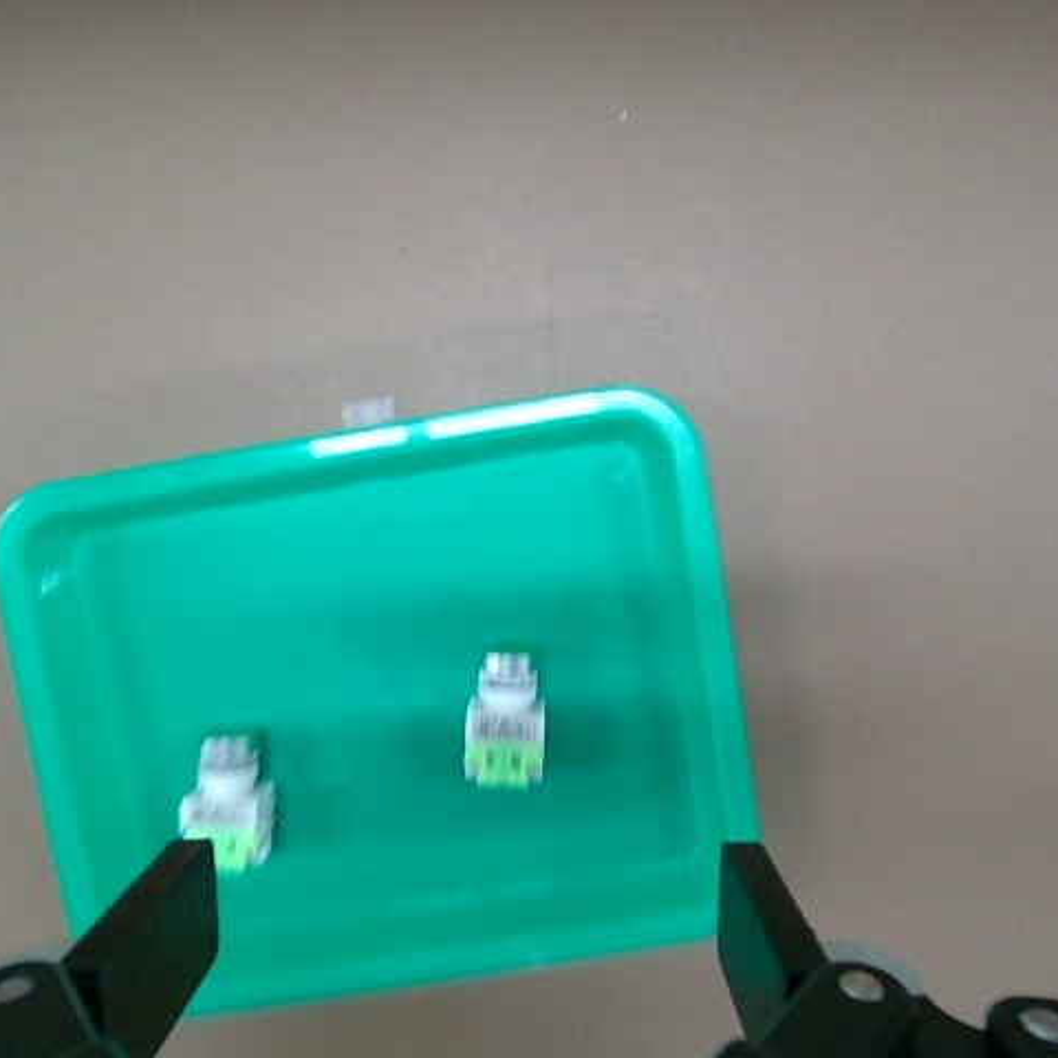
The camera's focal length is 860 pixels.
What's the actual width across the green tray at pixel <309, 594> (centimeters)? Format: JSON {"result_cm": 33.1}
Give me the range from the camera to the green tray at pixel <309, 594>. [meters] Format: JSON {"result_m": 0.421}
